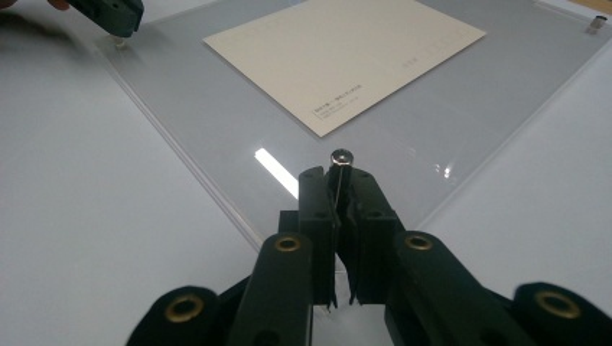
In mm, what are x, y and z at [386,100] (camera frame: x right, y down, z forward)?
(52, -47, 204)

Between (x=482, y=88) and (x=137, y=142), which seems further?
(x=482, y=88)

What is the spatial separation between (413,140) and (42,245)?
0.623 ft

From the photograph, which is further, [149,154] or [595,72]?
[595,72]

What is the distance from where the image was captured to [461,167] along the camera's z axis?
0.171m

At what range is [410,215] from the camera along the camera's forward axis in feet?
0.497

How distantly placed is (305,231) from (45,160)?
163 millimetres

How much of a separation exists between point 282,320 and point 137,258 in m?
0.109

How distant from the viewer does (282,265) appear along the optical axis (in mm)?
63

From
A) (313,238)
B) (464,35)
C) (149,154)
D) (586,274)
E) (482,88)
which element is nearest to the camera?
(313,238)

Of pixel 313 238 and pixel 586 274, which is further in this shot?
pixel 586 274

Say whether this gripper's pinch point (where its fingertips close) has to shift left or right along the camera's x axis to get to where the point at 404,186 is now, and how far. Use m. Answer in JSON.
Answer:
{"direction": "right", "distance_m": 0.042}

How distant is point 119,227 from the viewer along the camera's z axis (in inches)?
5.60

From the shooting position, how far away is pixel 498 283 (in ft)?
0.435

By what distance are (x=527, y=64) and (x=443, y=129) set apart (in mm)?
110

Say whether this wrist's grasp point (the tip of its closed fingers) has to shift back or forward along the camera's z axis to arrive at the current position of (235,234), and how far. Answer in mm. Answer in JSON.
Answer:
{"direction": "forward", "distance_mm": 30}

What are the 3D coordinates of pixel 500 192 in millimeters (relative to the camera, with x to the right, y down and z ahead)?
(101, 10, 161)

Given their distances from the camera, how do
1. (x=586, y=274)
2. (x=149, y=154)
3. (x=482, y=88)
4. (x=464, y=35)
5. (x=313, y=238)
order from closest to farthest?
1. (x=313, y=238)
2. (x=586, y=274)
3. (x=149, y=154)
4. (x=482, y=88)
5. (x=464, y=35)

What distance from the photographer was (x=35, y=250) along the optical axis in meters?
0.134

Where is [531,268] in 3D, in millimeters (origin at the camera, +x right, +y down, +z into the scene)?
(100, 42, 137)

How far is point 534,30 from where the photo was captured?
266mm

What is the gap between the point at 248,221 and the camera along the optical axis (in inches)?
5.78

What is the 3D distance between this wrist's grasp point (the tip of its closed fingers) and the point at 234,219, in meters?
0.057

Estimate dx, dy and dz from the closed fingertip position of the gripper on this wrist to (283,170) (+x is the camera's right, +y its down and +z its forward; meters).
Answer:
(-0.020, -0.008, 0.053)

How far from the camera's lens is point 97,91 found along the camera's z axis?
7.83 inches

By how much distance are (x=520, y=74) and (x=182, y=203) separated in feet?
0.801

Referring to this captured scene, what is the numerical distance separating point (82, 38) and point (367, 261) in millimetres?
271
